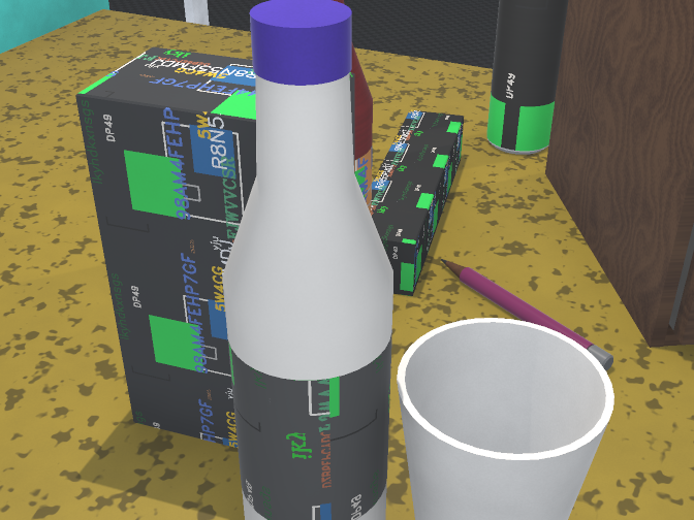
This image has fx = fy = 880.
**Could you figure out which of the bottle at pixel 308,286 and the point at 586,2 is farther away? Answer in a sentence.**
In this photo, of the bottle at pixel 308,286 and the point at 586,2, the more distant one is the point at 586,2.

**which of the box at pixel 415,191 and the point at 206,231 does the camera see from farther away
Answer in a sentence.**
Of the box at pixel 415,191 and the point at 206,231, the more distant from the viewpoint is the box at pixel 415,191.

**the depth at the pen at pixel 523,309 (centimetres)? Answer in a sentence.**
The distance from the camera to the pen at pixel 523,309 is 51.0 centimetres.

